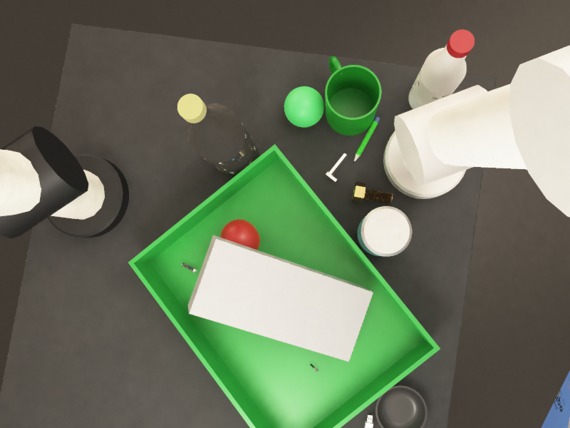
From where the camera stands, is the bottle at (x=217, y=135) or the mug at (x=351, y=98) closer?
bottle
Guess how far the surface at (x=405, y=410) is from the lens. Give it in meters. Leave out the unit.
0.814
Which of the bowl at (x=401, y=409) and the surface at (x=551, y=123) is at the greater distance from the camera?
bowl at (x=401, y=409)
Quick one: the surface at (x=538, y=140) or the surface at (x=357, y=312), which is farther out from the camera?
surface at (x=357, y=312)
